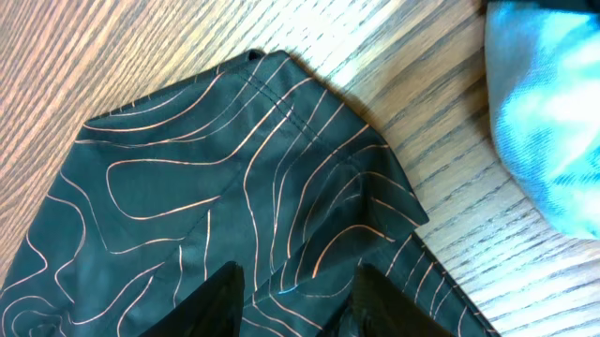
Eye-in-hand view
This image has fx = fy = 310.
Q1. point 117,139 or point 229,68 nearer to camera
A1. Point 229,68

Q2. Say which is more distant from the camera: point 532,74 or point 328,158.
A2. Point 328,158

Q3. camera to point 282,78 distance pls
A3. 131mm

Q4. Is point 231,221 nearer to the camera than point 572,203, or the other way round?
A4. Point 572,203

